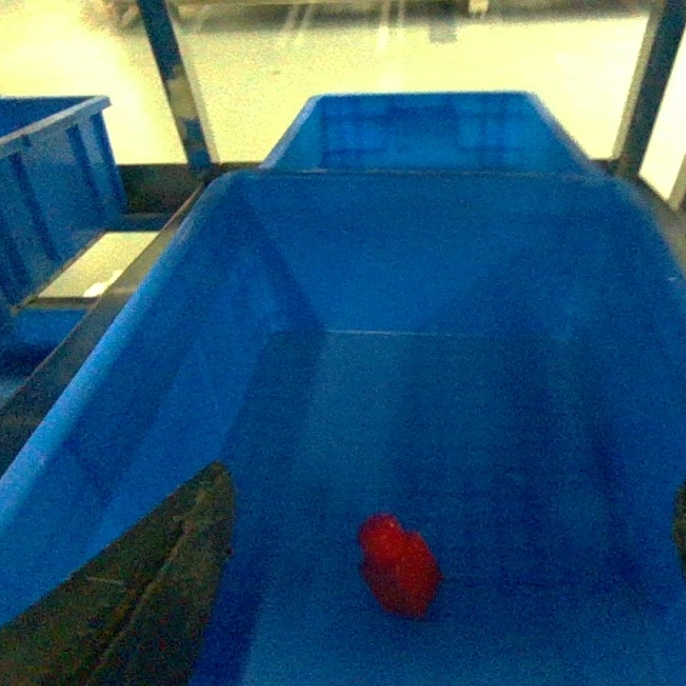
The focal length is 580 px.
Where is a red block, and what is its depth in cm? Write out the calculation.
Position in the image: (400, 565)
Opposite edges: (367, 582), (429, 548)
Size in pixels = √((429 - 367)² + (582 - 548)²) = 71 px
Real size ≈ 4.0 cm
Distance = focal length · real size / size in pixels = 580 · 4.0 / 71 = 32.7 cm
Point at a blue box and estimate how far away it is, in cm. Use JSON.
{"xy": [147, 372], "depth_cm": 31.9}
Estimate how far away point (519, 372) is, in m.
0.512
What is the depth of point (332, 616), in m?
0.351
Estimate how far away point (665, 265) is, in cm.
35.4
